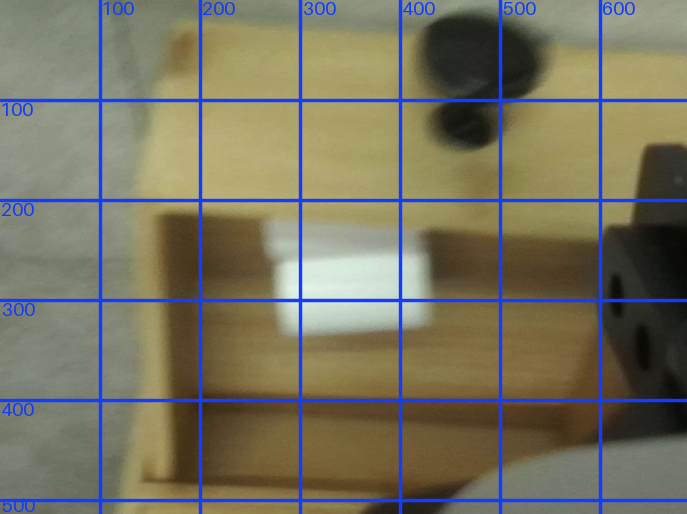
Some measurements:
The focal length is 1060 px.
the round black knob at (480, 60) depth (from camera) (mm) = 248
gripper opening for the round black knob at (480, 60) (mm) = 27
